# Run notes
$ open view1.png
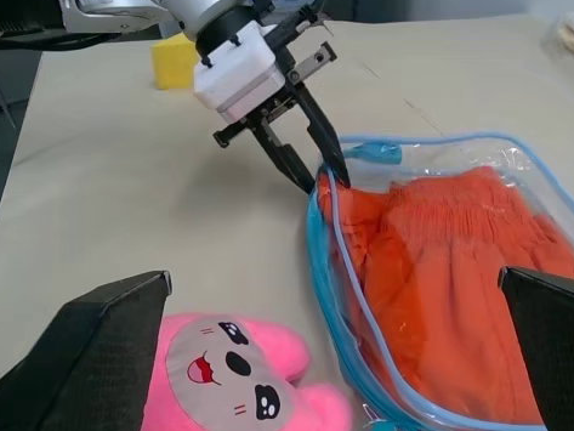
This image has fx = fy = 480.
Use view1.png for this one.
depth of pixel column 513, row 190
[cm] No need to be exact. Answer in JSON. {"result_cm": 35}
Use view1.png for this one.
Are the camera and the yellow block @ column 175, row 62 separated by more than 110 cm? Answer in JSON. {"result": false}
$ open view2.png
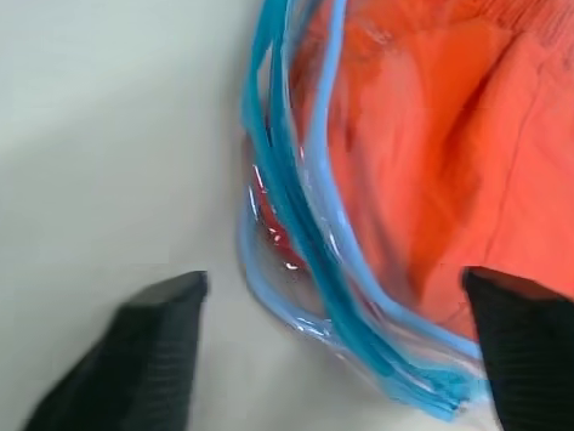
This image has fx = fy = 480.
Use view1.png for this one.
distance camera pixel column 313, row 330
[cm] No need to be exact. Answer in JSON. {"result_cm": 28}
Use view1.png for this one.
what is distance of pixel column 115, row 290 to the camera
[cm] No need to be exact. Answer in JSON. {"result_cm": 8}
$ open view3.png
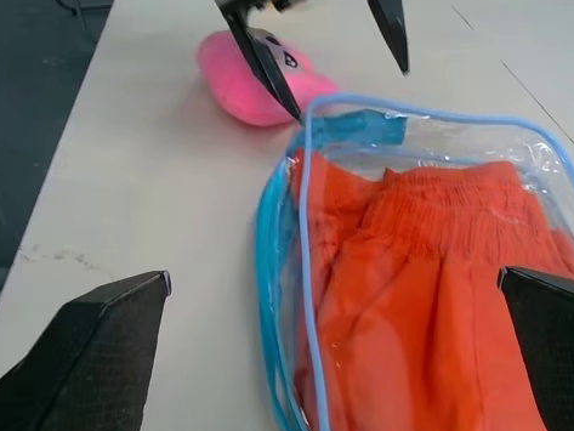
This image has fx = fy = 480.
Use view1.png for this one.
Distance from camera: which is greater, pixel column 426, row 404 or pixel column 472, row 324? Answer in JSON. {"result": "pixel column 472, row 324"}
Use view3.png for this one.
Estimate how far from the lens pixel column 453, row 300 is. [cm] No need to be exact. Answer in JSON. {"result_cm": 22}
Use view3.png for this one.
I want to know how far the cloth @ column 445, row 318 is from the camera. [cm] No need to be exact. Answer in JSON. {"result_cm": 21}
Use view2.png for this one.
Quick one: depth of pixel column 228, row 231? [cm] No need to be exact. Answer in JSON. {"result_cm": 14}
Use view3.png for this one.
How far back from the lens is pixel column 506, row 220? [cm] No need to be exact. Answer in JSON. {"result_cm": 26}
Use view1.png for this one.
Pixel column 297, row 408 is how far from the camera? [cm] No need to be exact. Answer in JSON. {"result_cm": 19}
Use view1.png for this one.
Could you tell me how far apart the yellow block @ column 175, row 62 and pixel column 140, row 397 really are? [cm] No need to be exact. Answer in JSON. {"result_cm": 49}
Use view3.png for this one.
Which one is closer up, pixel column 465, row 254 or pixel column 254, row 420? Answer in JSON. {"result": "pixel column 254, row 420"}
